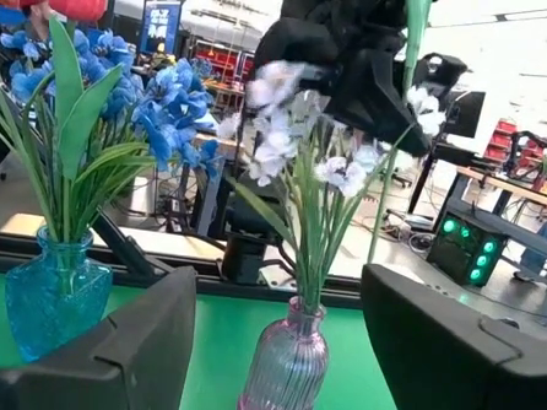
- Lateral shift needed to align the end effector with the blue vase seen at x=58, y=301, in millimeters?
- My estimate is 156 mm to the left.
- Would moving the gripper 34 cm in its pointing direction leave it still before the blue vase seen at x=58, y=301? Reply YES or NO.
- NO.
